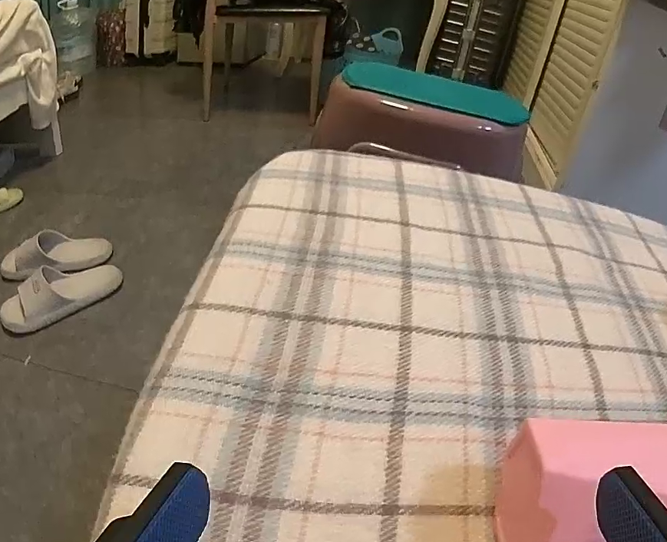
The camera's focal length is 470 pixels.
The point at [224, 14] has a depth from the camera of 1.511 m.
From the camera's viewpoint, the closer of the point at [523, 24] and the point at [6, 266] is the point at [6, 266].
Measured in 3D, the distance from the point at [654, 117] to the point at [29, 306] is 1.553 m.
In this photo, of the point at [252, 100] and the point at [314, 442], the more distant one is the point at [252, 100].
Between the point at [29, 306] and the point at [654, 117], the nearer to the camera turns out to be the point at [29, 306].
